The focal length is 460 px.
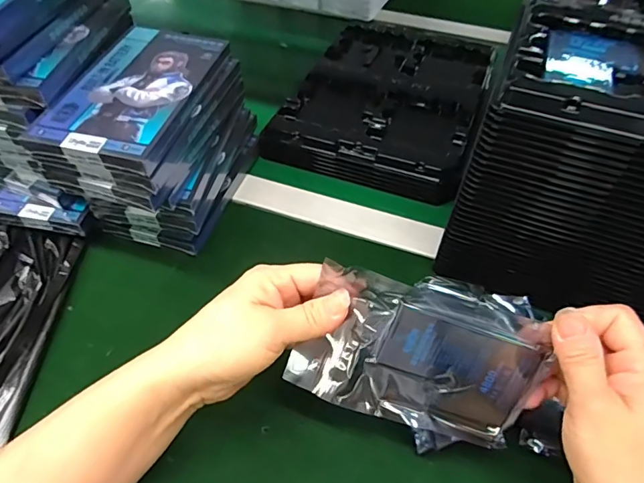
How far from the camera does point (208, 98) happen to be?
386mm

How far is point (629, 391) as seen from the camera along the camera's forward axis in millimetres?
230

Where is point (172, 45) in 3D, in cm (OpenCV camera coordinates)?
(-13.2, -17.3, 40.4)

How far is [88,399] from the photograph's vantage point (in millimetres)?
259

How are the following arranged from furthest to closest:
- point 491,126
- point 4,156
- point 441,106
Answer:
point 441,106 > point 4,156 > point 491,126

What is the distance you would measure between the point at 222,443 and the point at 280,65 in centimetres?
69.1

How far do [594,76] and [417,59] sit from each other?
317 millimetres

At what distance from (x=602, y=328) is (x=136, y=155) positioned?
0.311 metres

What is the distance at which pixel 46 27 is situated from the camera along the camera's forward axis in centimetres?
35.5

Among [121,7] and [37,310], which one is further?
[121,7]

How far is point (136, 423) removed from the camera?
25.6 centimetres

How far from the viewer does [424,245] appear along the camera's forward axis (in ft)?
1.406

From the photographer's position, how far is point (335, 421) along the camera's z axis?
1.061ft

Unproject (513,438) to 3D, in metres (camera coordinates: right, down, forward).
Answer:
(0.133, 0.137, 0.318)

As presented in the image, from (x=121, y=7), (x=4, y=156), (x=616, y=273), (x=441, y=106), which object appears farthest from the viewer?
(x=441, y=106)

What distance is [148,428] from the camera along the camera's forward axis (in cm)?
26.2

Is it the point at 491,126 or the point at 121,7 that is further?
the point at 121,7

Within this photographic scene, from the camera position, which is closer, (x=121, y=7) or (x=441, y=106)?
(x=121, y=7)

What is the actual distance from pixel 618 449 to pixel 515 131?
190mm

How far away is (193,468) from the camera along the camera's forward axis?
307 millimetres

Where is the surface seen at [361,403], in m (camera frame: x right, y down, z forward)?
(0.026, 0.105, 0.297)

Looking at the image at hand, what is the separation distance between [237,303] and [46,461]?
12.9 cm

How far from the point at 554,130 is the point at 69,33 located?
0.384 meters
